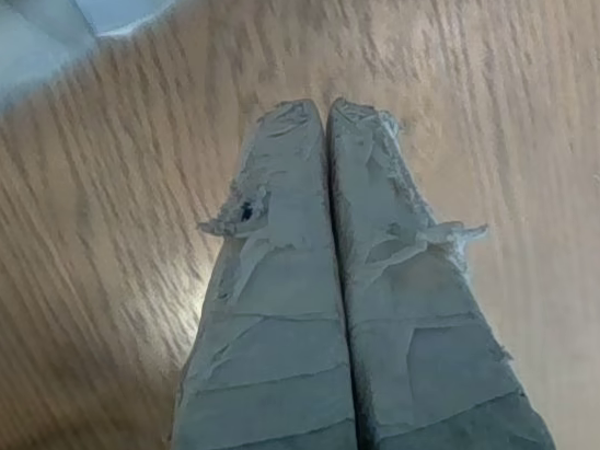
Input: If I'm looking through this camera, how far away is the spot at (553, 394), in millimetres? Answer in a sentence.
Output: The z-distance from the camera to the spot at (553, 394) is 585 millimetres.
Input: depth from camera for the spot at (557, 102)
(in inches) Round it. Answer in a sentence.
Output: The spot at (557, 102) has a depth from the camera of 20 inches.
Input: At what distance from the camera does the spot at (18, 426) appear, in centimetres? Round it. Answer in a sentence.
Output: The distance from the camera to the spot at (18, 426) is 45 centimetres.
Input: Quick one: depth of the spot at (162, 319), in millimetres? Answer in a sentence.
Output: The spot at (162, 319) has a depth from the camera of 456 millimetres.
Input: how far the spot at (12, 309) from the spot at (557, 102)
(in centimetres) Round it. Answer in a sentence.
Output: The vector from the spot at (12, 309) to the spot at (557, 102) has a length of 39 centimetres.
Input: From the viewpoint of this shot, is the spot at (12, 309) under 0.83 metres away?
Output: yes
